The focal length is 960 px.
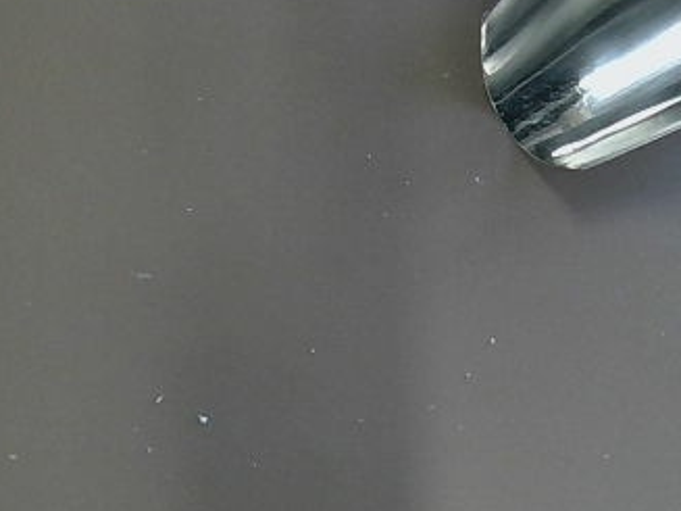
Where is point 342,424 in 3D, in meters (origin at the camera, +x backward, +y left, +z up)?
(-0.382, -0.001, -0.067)

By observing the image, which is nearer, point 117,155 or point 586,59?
point 586,59

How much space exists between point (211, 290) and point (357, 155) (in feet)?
0.263

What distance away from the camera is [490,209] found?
376mm

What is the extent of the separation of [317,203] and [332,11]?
0.078 meters

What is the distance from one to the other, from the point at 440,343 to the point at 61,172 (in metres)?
0.170

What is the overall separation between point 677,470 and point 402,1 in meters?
0.214

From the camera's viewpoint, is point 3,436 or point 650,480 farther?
point 3,436

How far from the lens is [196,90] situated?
15.78 inches

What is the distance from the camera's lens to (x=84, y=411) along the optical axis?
1.316 feet

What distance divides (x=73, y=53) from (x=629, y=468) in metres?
0.280

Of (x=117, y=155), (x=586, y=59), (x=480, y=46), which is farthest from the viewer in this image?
(x=117, y=155)

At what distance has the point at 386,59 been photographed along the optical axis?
38.8 cm

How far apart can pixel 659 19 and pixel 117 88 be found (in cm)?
21.7

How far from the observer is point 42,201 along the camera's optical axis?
41.0 cm

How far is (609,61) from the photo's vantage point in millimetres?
352

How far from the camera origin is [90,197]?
0.406 meters

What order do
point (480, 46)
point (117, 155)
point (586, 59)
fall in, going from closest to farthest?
point (586, 59) → point (480, 46) → point (117, 155)

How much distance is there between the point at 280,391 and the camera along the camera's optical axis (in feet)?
1.270

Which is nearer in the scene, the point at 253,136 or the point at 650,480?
the point at 650,480

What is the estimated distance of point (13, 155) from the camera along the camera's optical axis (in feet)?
1.356

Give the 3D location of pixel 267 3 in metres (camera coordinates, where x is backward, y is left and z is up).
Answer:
(-0.398, 0.029, 0.102)

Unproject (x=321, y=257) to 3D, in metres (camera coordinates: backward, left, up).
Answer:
(-0.387, 0.007, -0.001)
